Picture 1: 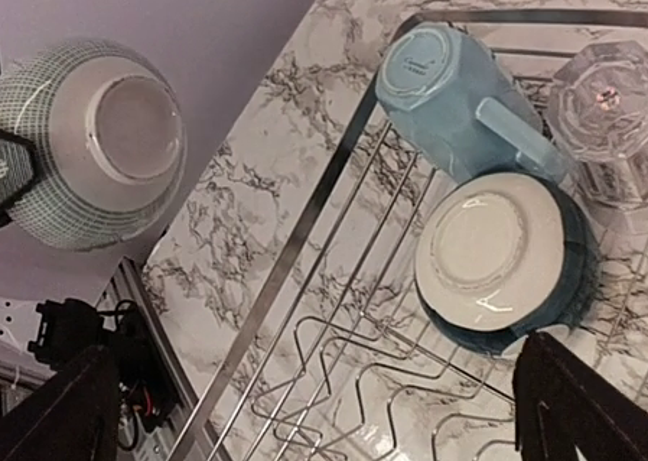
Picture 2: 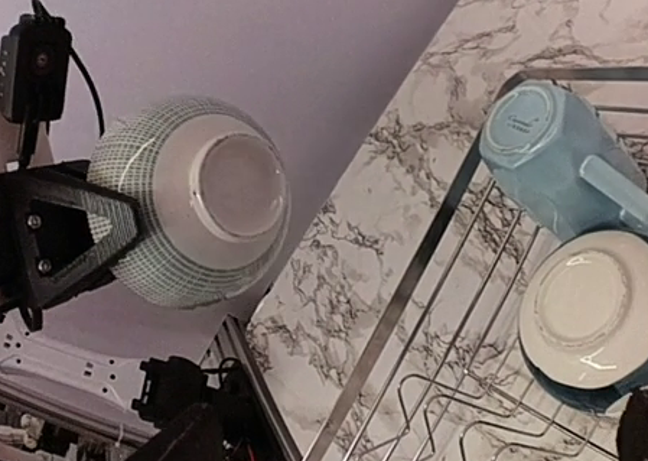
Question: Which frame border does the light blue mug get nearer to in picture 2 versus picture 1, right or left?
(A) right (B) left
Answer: A

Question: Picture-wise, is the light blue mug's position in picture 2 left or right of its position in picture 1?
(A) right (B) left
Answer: A

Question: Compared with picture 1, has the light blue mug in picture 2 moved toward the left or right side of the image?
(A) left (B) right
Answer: B

